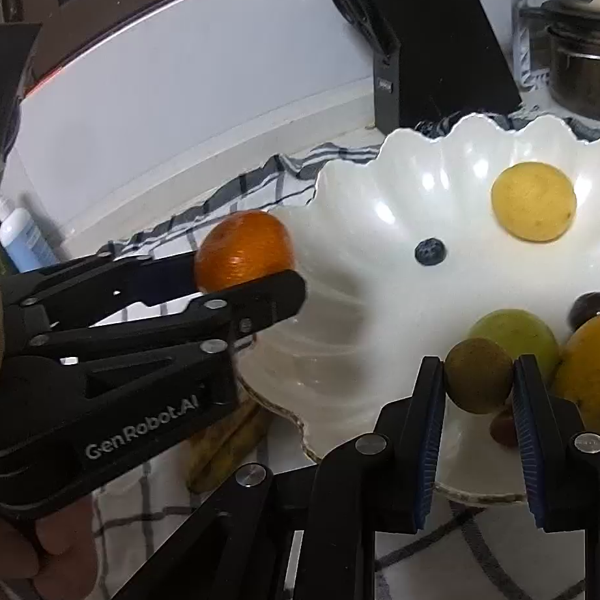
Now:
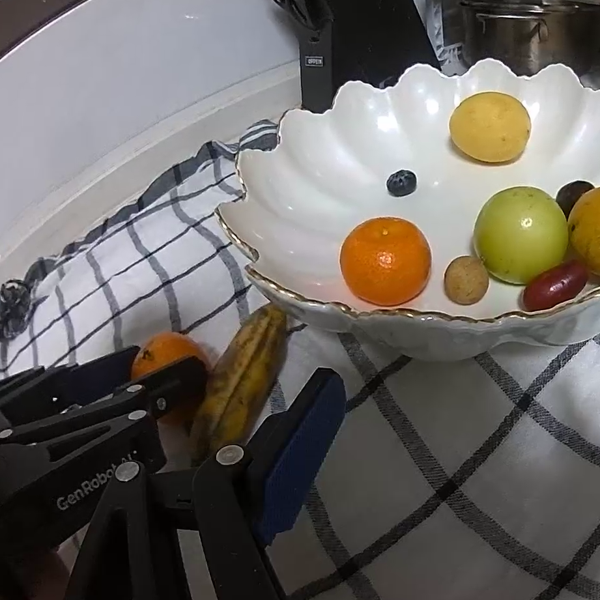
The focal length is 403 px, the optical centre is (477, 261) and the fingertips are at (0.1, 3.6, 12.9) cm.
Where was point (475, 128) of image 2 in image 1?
[511, 207]
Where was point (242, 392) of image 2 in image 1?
[231, 445]
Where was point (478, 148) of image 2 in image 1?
[514, 226]
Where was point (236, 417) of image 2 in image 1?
[221, 464]
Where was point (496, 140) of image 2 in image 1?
[530, 224]
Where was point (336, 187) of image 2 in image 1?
[365, 248]
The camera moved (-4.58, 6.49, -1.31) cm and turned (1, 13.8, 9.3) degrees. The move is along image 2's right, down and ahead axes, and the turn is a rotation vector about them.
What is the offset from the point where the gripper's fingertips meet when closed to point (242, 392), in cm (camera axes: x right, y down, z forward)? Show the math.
In image 1: (231, 445)
Lens distortion: too large to triangulate
Estimated depth ~ 15.1 cm
Right of the camera ~ -10.5 cm
Down from the camera ~ 5.9 cm
From the fingertips = (right, down, depth) - fingertips = (-10.5, 5.9, 15.1) - (0.1, 3.6, 12.9) = (-10.6, 2.3, 2.2) cm
Between the fingers? no
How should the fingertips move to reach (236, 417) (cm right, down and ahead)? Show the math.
In image 1: (221, 464)
Lens distortion: too large to triangulate
Estimated depth ~ 14.3 cm
Right of the camera ~ -10.5 cm
Down from the camera ~ 6.8 cm
From the fingertips = (right, down, depth) - fingertips = (-10.5, 6.8, 14.3) - (0.1, 3.6, 12.9) = (-10.6, 3.2, 1.4) cm
Between the fingers? no
